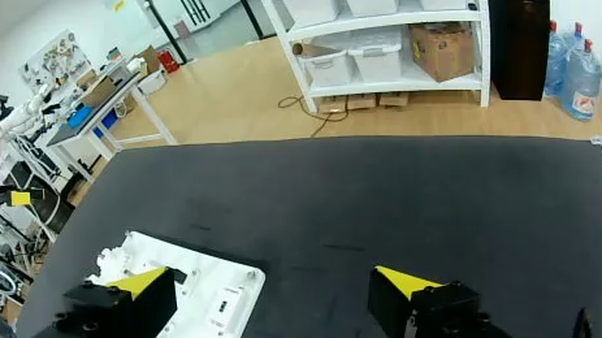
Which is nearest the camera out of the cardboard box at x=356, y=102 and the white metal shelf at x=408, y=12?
the white metal shelf

